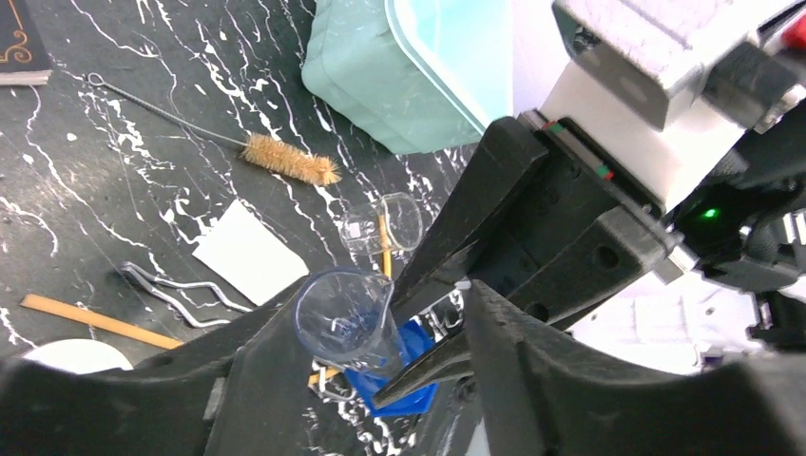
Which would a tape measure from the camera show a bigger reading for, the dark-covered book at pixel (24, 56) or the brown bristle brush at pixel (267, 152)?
the brown bristle brush
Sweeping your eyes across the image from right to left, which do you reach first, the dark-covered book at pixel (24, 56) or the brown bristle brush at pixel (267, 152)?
the brown bristle brush
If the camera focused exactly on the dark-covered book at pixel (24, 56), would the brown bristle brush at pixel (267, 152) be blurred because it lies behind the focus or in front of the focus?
behind the focus
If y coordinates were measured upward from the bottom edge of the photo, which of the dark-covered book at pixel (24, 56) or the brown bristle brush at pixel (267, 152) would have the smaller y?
the brown bristle brush
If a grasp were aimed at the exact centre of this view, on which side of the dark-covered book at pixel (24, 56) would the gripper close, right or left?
right
